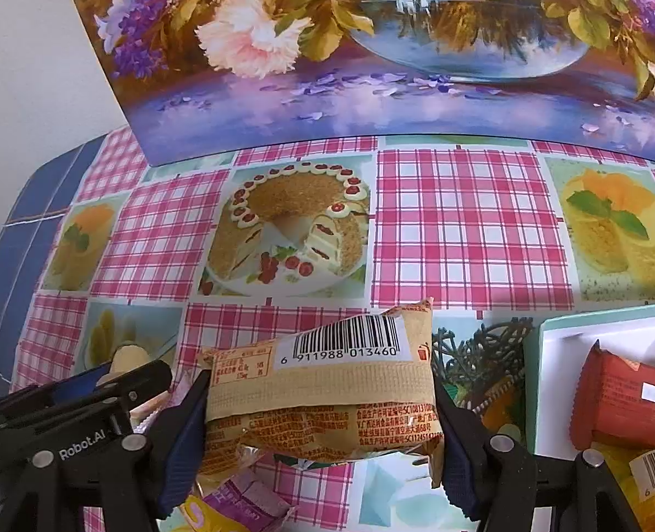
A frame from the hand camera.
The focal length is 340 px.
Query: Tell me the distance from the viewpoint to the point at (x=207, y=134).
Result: approximately 27.2 cm
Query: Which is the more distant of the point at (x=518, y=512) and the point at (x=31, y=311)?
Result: the point at (x=31, y=311)
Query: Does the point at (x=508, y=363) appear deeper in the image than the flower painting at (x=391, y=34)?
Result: no
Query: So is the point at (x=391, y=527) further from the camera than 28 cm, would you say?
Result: no
